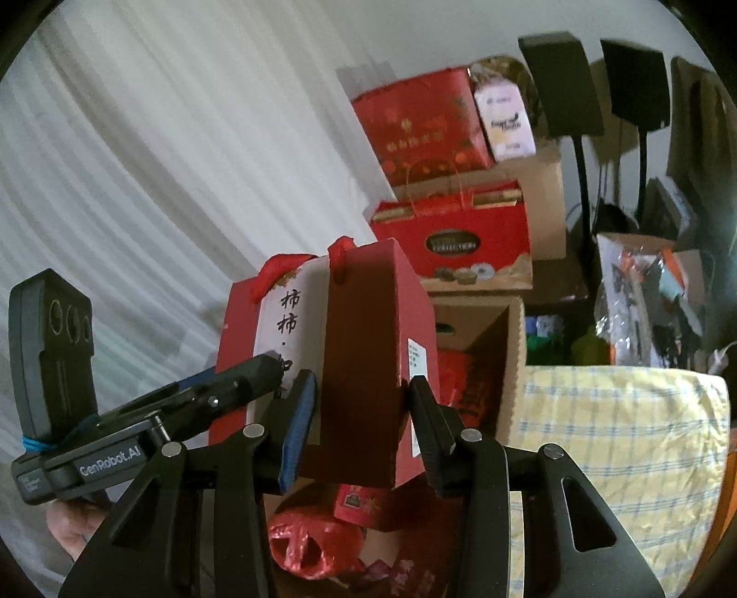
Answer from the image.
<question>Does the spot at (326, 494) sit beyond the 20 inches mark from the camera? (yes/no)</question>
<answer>No.</answer>
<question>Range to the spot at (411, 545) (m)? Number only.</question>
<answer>0.223</answer>
